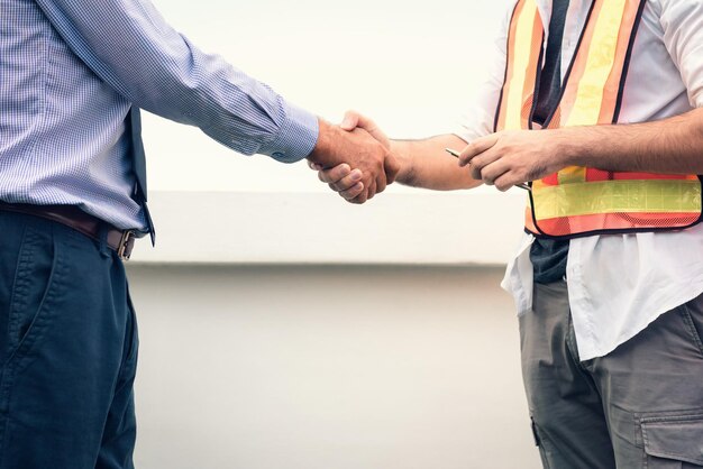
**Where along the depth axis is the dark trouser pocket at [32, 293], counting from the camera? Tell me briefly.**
The dark trouser pocket at [32, 293] lies at roughly 1.77m from the camera.

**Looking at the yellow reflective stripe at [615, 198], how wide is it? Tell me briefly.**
To fit around the yellow reflective stripe at [615, 198], the fingers should spread 0.04m.

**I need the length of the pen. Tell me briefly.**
The overall length of the pen works out to 0.15m.

